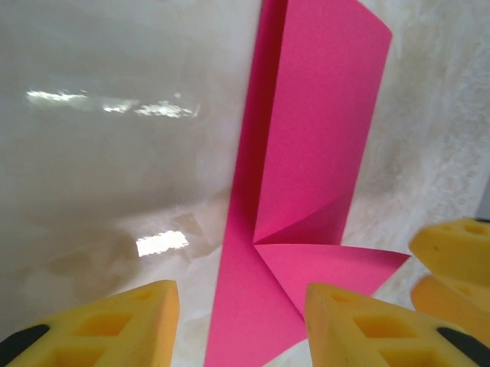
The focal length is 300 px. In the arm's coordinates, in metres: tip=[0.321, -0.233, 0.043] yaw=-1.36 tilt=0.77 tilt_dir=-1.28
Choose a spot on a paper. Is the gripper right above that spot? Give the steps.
Paper: at (322, 49)
Going straight down, the gripper lands at: (190, 257)
Offset right in the picture ≈ 0.071 m
Offset up in the picture ≈ 0.072 m
Picture right, in the arm's axes = (cos(yaw), sin(yaw)) = (cos(-1.36), sin(-1.36)) = (0.209, -0.978)
Picture up, in the arm's axes = (-sin(yaw), cos(yaw)) = (0.978, 0.209)
Move = offset right · picture right + offset up · picture up = 0.071 · (0.209, -0.978) + 0.072 · (0.978, 0.209) = (0.085, -0.054) m
New position = tip + move = (0.321, -0.233) + (0.085, -0.054) = (0.406, -0.287) m
Distance to move = √(0.085² + (-0.054)²) = 0.101 m
Lined up (within 0.02 m)? 0.101 ≥ 0.02, so no
